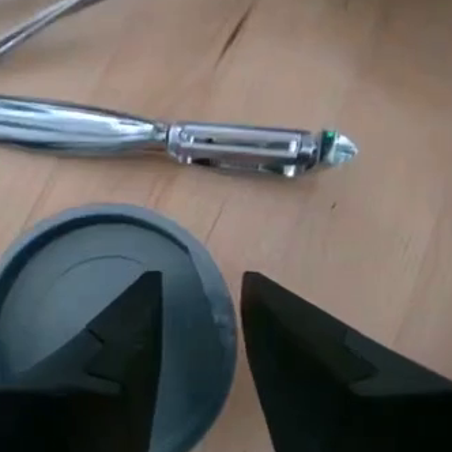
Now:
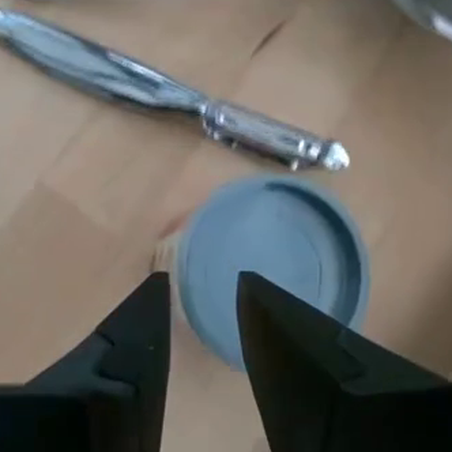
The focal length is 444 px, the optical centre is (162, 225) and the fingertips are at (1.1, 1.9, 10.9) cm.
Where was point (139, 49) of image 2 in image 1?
[89, 91]
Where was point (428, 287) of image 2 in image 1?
out of view
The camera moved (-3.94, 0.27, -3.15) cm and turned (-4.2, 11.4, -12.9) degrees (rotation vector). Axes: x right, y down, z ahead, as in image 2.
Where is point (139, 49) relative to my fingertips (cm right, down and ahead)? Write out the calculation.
Match in image 1: (89, 91)
Lens distortion: small
Corrected for the turn = (89, 91) rotated by (4.2, -11.4, 12.9) degrees = (30, 23)
Parallax in x = 30 − 139 = -109 px
Pixels from centre = 30 − 162 = -132 px
Depth = (focal length × move right − pixels from centre × move ahead) ÷ parallax = (444 × (-3.94) − (-132) × (-3.15)) ÷ (-109) = (-1749.36 − 415.8) ÷ (-109) = -2165.16 ÷ (-109) = 19.9 cm
Right of the camera = (x − centre x) × depth ÷ focal length = (139 − 162) × 19.9 ÷ 444 = -1.0 cm
Down from the camera = (y − centre y) × depth ÷ focal length = (49 − 225) × 19.9 ÷ 444 = -7.9 cm
From the fingertips = (right, down, depth) − fingertips = (-1.0, -7.9, 19.9) − (1.1, 1.9, 10.9) = (-2.1, -9.8, 9.0) cm
Between the fingers? no
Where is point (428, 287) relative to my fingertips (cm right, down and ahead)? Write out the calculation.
Match in image 1: out of view, so can't triangulate
Estimated depth ≈ 21.5 cm
Right of the camera ≈ 13.0 cm
Down from the camera ≈ 3.1 cm
From the fingertips = (right, down, depth) − fingertips = (13.0, 3.1, 21.5) − (1.1, 1.9, 10.9) = (11.9, 1.2, 10.6) cm
Between the fingers? no
